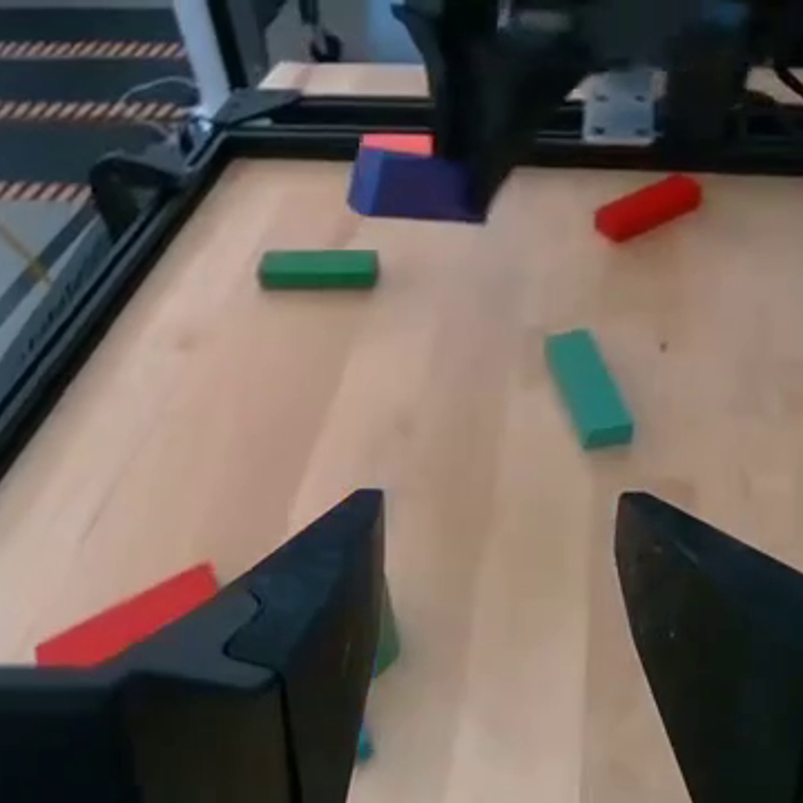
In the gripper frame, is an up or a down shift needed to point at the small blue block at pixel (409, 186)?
up
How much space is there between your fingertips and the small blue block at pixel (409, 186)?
22.9 cm
